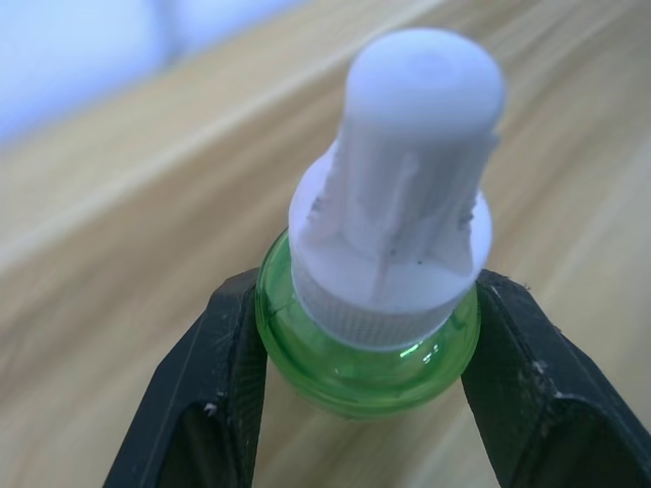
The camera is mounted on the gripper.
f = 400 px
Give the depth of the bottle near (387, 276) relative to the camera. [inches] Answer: Approximately 2.2 in.
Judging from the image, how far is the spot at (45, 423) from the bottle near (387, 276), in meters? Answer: Approximately 0.107 m.
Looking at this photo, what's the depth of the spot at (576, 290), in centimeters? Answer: Approximately 13.4 cm.
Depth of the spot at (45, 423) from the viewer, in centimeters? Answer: Approximately 10.7 cm.
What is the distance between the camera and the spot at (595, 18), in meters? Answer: Approximately 0.224 m.
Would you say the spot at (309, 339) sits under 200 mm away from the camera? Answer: Yep.
